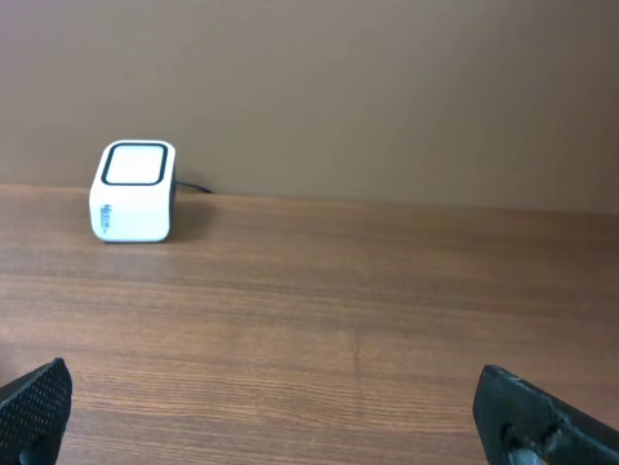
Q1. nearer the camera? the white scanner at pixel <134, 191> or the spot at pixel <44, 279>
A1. the spot at pixel <44, 279>

